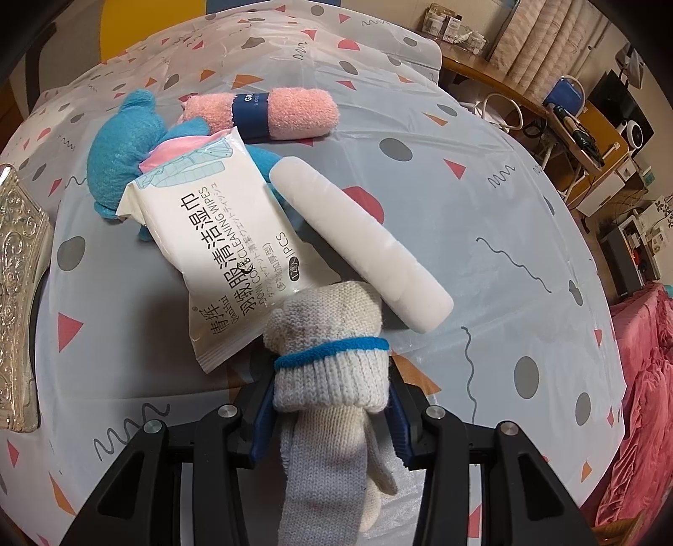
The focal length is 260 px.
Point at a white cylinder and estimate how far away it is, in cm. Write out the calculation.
Position in the image: (362, 244)
Edge pixels: (343, 258), (380, 223)
Apparent size = sqrt((380 - 343)**2 + (258 - 223)**2) = 51 px
Physical size ~ 2.1 cm
Distance from the camera = focal length * physical size / apparent size = 260 * 2.1 / 51 = 10.7 cm
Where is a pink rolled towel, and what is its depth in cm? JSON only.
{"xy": [269, 114], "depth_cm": 15.2}
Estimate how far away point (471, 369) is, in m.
0.14
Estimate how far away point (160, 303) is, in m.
0.12
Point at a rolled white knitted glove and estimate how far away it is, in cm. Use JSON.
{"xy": [332, 357], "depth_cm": 9.1}
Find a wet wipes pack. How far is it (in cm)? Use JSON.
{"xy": [227, 252], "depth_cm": 11.3}
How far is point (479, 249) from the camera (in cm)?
17.2
